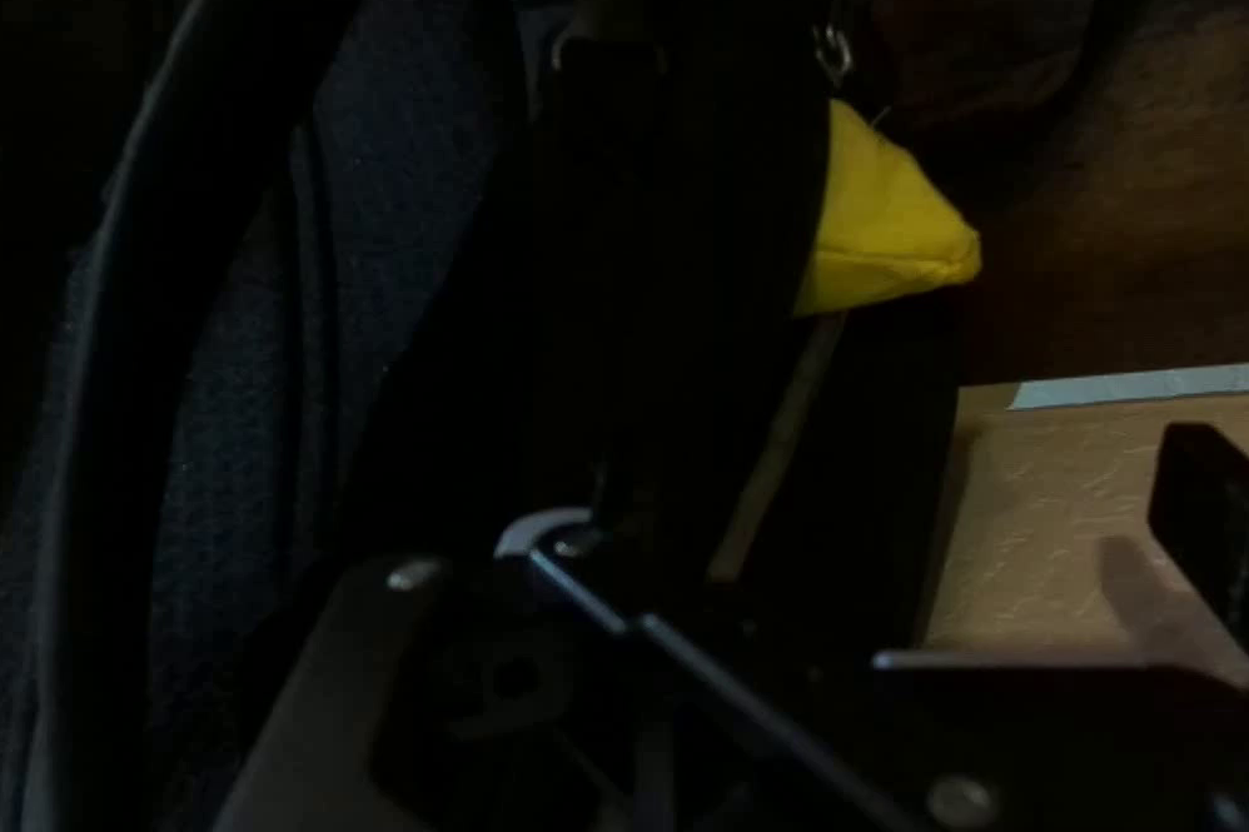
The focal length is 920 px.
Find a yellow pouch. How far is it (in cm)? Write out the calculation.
Location: (897, 242)
Opposite edges: (822, 208), (976, 235)
Size in the image = √((976 - 822)² + (235 - 208)²) = 156 px
Actual size ≈ 3.4 cm
Depth = focal length · actual size / size in the image = 920 · 3.4 / 156 = 20.1 cm
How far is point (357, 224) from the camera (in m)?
0.22
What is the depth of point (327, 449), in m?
0.20
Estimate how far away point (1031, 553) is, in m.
0.28
